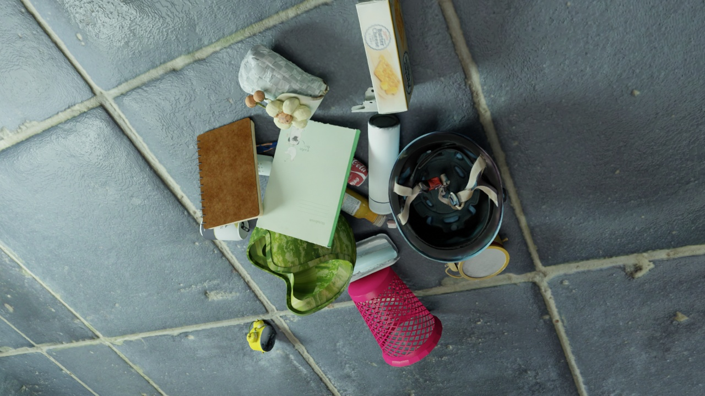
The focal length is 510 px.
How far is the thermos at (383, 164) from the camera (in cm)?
109.5
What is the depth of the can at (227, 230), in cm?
133.0
